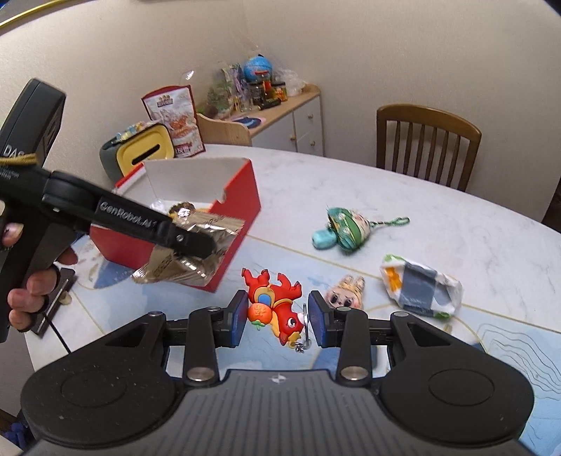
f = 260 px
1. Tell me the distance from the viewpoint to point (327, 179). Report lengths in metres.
0.551 m
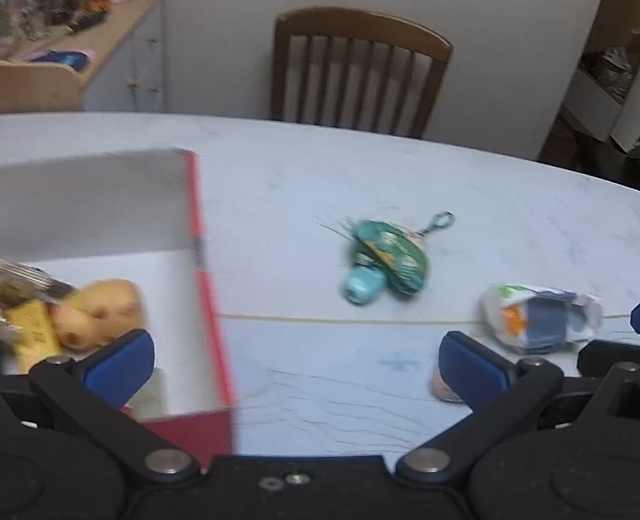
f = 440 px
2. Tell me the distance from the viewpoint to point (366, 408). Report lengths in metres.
0.312 m
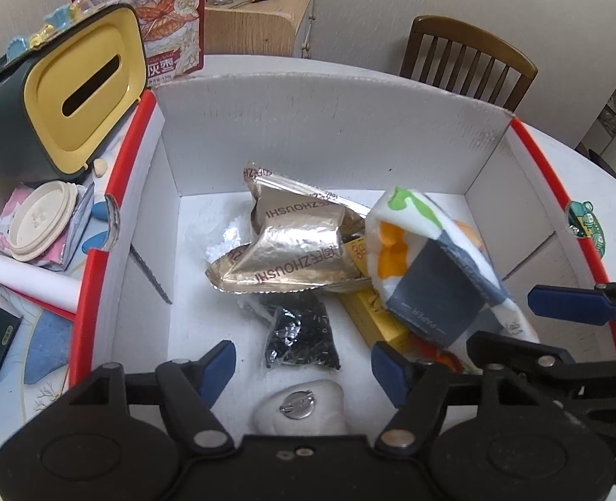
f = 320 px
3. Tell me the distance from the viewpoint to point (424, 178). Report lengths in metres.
0.267 m
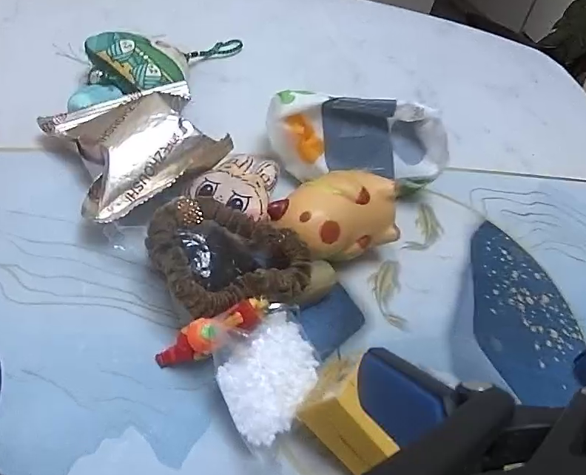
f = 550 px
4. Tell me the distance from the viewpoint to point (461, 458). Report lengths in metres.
0.077 m
